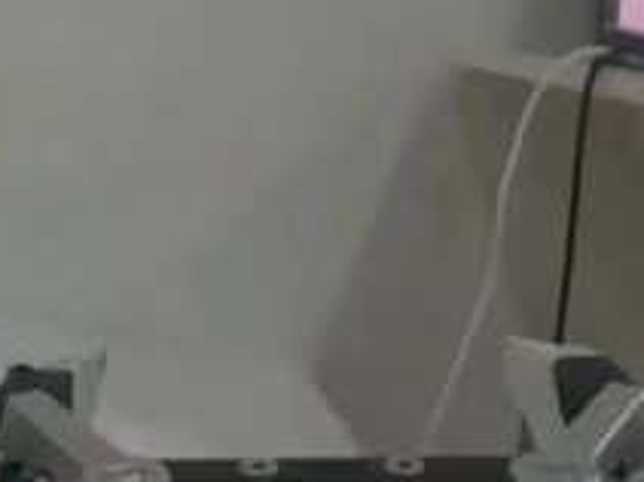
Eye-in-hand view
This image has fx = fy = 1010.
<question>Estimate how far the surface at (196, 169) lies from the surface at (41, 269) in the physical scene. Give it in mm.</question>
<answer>approx. 136 millimetres</answer>
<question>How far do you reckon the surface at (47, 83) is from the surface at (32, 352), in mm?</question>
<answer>approx. 190 millimetres</answer>
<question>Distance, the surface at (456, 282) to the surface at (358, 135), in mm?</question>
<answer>approx. 152 millimetres</answer>
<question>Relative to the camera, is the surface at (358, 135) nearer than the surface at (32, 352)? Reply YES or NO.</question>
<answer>NO</answer>
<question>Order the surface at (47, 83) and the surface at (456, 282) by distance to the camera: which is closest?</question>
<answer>the surface at (47, 83)</answer>
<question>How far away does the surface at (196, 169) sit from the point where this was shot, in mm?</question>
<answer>approx. 753 millimetres</answer>
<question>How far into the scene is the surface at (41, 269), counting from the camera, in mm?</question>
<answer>approx. 734 millimetres</answer>
